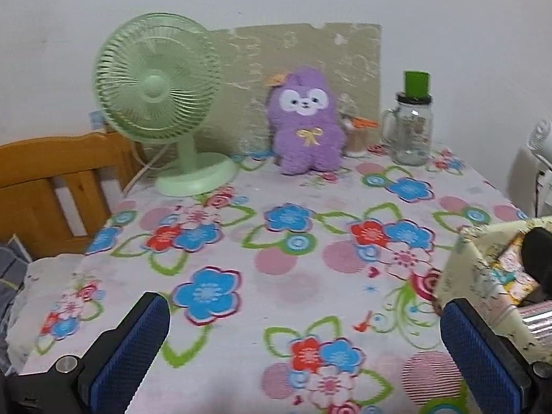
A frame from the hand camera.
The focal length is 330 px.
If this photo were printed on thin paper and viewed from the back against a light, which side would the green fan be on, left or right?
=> right
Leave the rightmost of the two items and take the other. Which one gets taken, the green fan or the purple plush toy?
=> the green fan
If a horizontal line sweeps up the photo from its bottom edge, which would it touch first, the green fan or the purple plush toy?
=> the purple plush toy
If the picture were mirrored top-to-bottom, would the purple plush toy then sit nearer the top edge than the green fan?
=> yes
